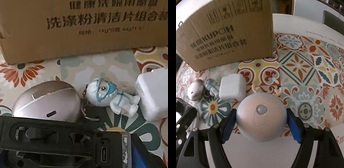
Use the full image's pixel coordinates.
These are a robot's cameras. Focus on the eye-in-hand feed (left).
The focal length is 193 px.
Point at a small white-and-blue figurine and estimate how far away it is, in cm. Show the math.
Position in the image: (111, 95)
Edge pixels: (86, 87), (137, 108)
Span in the image = √((137 - 86)² + (108 - 87)²) = 55 px
Actual span ≈ 5.2 cm
Distance = focal length · actual span / span in the image = 193 · 5.2 / 55 = 18.2 cm
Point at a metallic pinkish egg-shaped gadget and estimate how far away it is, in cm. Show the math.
Position in the image: (47, 101)
Edge pixels: (18, 96), (80, 102)
Span in the image = √((80 - 18)² + (102 - 96)²) = 62 px
Actual span ≈ 5.6 cm
Distance = focal length · actual span / span in the image = 193 · 5.6 / 62 = 17.4 cm
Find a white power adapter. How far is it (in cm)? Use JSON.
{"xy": [160, 95], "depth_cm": 16.3}
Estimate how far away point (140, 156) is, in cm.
8.6
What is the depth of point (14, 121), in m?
0.079
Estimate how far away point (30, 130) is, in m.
0.078
